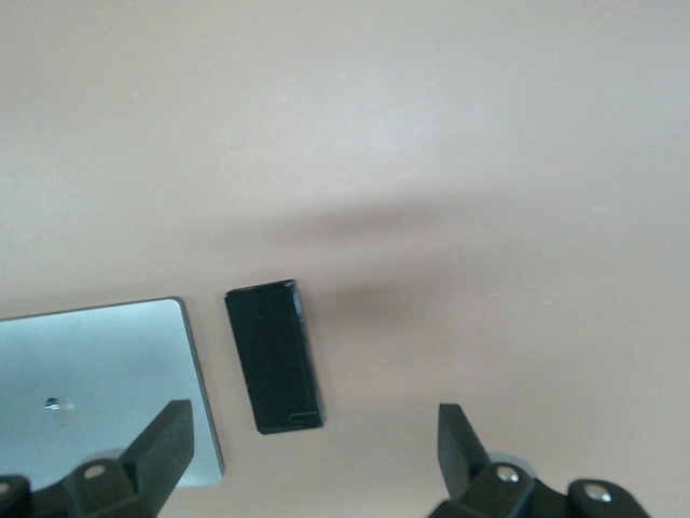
How much distance separates the camera from the spot at 647,447 (cm)? Number only.

42.9

How far does the phone at 272,354 sit from the spot at 647,447 (cm)? Number only.

39.9

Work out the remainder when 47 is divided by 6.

The remainder when 47 is divided by 6 is 5.

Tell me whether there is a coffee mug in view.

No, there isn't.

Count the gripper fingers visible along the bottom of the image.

Two

At what distance from the camera does the phone at 272,354 appear (cm)? Number only.

41.8

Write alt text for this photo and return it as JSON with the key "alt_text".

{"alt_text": "A silver laptop and a black phone lying on a plain pale surface, with dark gripper fingers at the bottom edge."}

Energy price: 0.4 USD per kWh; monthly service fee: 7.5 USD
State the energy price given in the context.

0.4 USD per kWh

